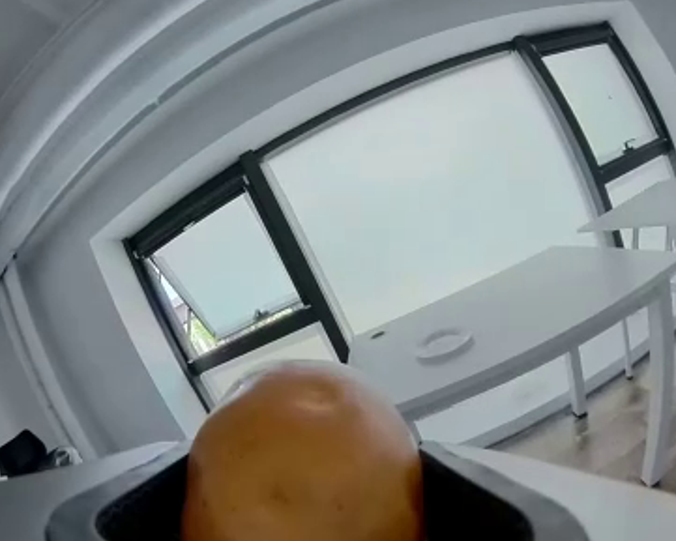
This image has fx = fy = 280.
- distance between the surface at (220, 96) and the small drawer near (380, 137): Can't see any small drawer.
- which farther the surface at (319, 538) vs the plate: The plate.
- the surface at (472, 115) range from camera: 137.3cm.
